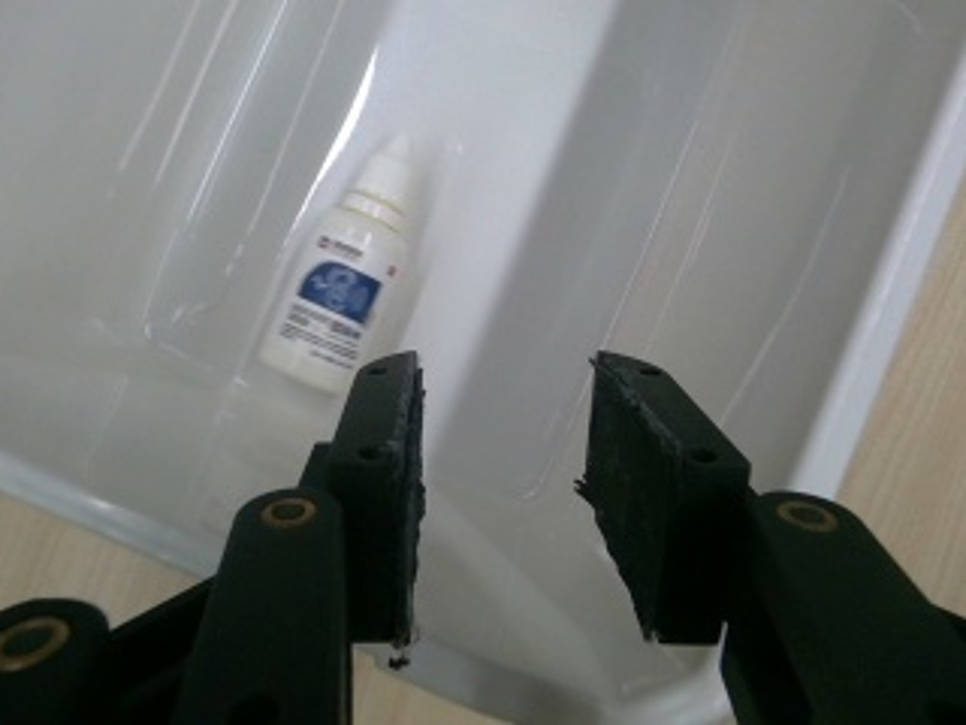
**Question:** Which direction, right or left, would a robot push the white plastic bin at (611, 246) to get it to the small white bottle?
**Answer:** left

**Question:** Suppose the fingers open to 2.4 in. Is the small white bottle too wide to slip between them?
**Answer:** no

